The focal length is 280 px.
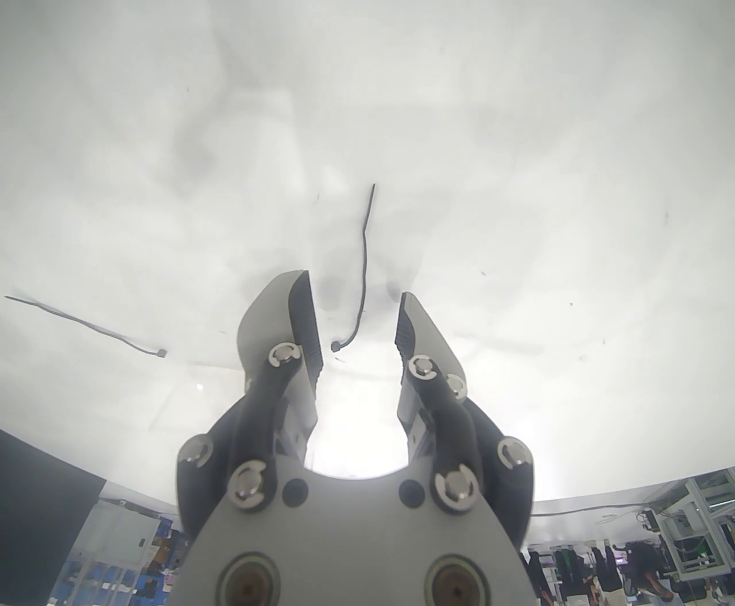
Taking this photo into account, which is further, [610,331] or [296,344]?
[610,331]

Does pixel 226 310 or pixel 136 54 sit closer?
pixel 136 54

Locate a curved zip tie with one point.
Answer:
(364, 259)

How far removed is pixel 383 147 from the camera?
89mm

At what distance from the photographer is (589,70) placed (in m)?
0.071

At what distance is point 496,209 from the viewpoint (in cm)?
10.1

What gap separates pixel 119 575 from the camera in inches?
135.88

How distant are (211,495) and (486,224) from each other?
121 mm

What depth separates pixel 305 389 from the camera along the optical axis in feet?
0.294

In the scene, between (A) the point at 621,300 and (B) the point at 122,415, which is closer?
(A) the point at 621,300

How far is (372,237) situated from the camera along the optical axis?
0.112 m

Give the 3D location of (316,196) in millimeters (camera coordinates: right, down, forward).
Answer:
(-15, -39, 101)

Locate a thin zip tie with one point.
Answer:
(93, 327)

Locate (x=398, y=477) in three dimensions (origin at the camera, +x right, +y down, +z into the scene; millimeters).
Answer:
(9, 40, 62)

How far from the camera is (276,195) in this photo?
0.334 feet

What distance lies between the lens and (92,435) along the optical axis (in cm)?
30.0

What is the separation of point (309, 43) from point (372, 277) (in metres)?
0.083

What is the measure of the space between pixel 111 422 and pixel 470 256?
0.364m

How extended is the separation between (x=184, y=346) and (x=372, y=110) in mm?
167
